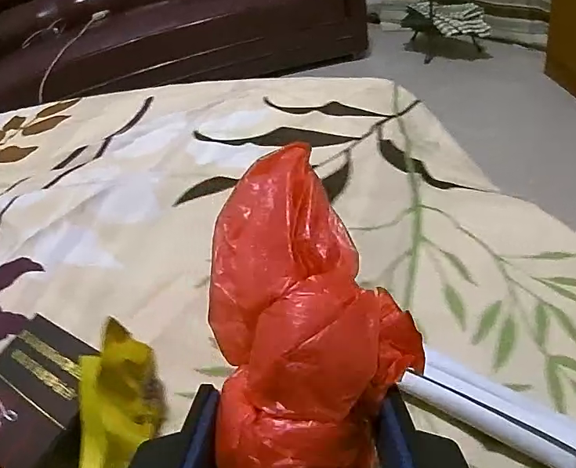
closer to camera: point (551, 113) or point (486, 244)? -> Point (486, 244)
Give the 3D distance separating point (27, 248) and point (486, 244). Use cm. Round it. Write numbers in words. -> Twenty-five centimetres
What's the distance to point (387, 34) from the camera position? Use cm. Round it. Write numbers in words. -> Two hundred thirty-two centimetres
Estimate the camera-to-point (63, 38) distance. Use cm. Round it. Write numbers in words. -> One hundred seventy-seven centimetres
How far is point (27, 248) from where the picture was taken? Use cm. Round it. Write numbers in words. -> Twenty-five centimetres
